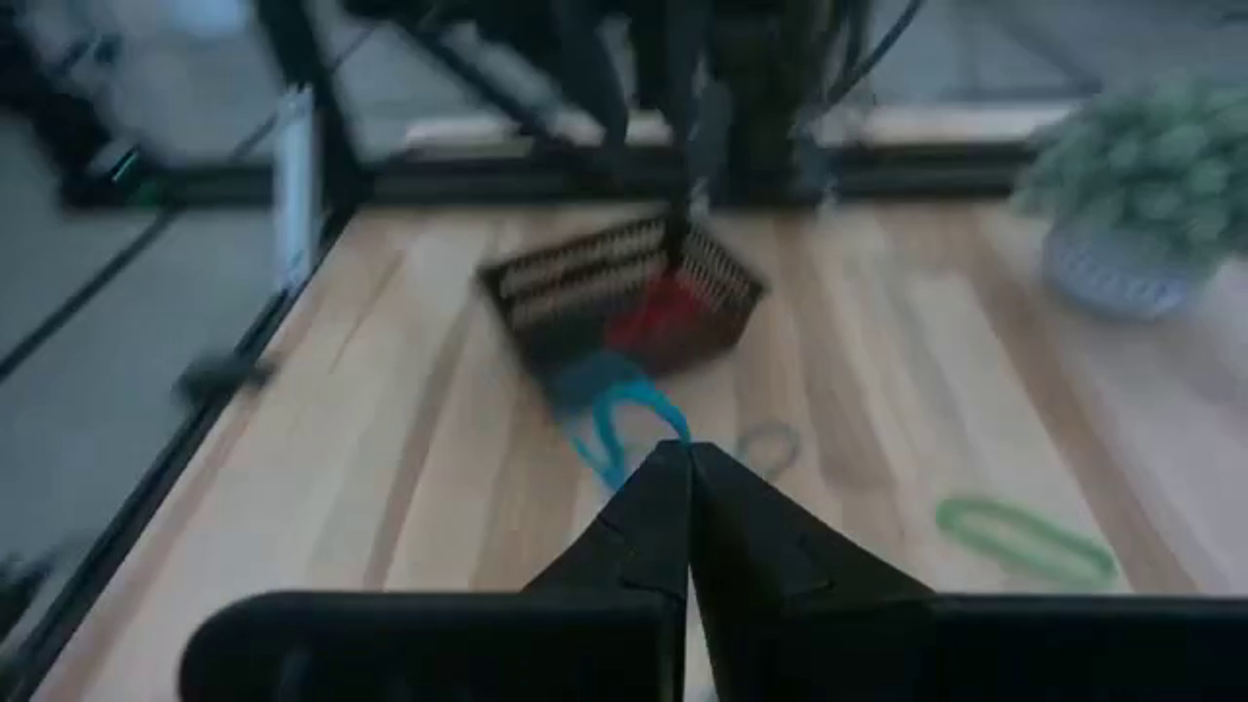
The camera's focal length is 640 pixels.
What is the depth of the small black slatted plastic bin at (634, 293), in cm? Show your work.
Real size ≈ 15.4 cm
Edge pixels: (514, 344), (737, 261)
Size in pixels = √((737 − 514)² + (344 − 261)²) = 238 px
Depth = focal length × real size ÷ size in pixels = 640 × 15.4 ÷ 238 = 41.4 cm
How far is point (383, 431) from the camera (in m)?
0.38
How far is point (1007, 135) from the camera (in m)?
0.59
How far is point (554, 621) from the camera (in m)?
0.04
